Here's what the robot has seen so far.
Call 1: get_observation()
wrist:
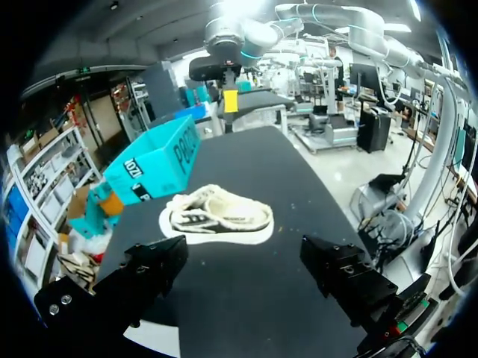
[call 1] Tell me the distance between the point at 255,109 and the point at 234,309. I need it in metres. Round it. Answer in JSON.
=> {"result_m": 1.4}
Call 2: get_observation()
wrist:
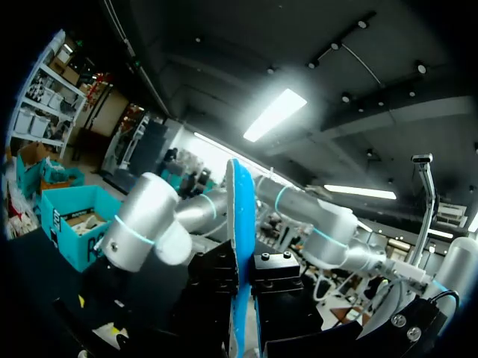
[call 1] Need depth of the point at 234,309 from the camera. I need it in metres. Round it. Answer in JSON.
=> {"result_m": 0.2}
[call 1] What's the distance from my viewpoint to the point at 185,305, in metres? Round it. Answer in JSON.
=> {"result_m": 0.2}
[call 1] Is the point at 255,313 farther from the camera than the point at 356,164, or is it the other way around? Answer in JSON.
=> {"result": "point at 356,164"}
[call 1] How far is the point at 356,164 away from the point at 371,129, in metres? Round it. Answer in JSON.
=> {"result_m": 0.6}
